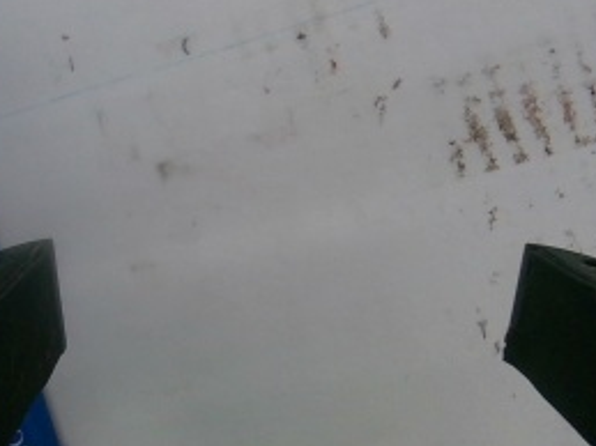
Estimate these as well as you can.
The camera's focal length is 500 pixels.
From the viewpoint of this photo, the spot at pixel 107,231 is 20.1 cm away.
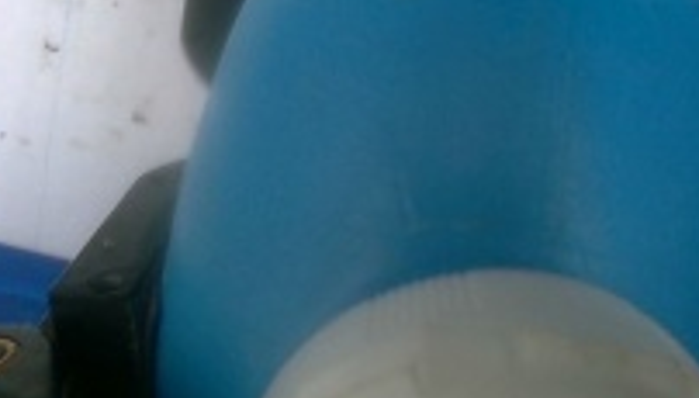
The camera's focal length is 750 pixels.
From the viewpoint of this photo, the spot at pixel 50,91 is 34.8 cm away.
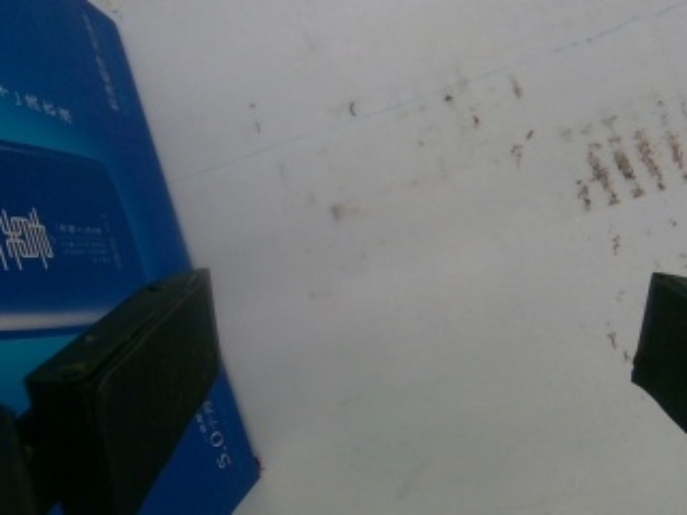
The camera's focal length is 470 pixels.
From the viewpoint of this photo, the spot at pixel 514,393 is 21.7 cm away.
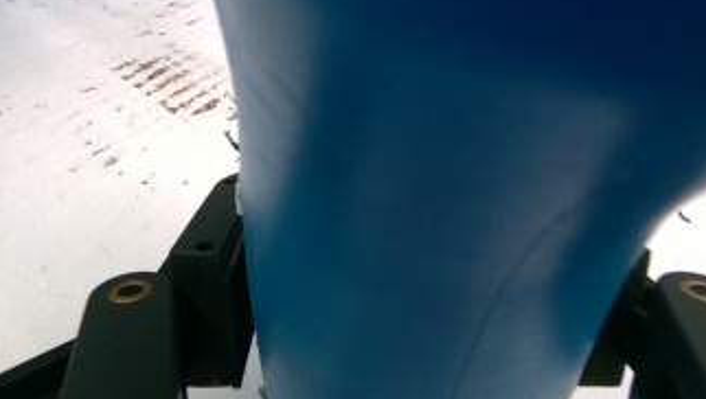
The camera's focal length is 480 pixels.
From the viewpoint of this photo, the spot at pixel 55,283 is 16.8 cm away.
